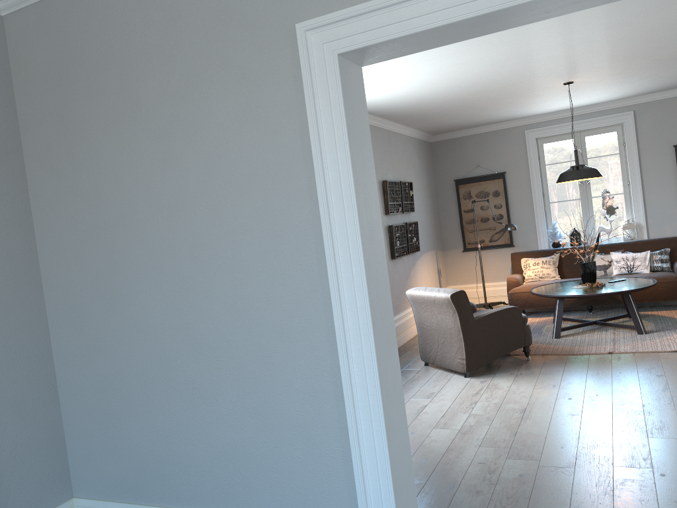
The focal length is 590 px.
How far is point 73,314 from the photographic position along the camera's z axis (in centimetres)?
271

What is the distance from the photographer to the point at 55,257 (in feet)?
8.96

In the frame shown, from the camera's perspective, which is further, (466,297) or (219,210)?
(466,297)

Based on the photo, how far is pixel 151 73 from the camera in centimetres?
240

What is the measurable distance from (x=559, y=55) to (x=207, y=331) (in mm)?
4273

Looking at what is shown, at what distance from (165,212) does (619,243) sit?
22.7 feet

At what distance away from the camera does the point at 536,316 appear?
301 inches

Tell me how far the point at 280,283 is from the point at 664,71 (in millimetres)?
6082

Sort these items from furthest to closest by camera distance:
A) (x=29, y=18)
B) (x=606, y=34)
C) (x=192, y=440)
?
1. (x=606, y=34)
2. (x=29, y=18)
3. (x=192, y=440)

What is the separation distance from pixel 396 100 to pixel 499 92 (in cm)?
120

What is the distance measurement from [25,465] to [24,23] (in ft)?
6.56

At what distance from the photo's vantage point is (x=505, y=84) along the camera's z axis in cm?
609

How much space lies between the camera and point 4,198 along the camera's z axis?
8.70ft

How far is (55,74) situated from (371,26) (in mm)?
1534

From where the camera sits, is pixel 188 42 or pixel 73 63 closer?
pixel 188 42

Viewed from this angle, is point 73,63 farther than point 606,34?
No

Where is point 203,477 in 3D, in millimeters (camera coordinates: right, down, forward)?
(-570, 959, 2471)

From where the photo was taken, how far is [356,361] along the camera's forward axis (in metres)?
2.10

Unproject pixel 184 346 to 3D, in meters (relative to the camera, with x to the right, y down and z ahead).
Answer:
(-0.65, 0.40, 2.45)

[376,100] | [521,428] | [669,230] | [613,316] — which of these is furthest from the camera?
[669,230]

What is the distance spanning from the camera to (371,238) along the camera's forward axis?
2.15m

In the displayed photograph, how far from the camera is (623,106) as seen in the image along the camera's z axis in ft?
26.5

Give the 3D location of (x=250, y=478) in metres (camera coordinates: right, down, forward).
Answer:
(-0.35, 0.92, 2.37)
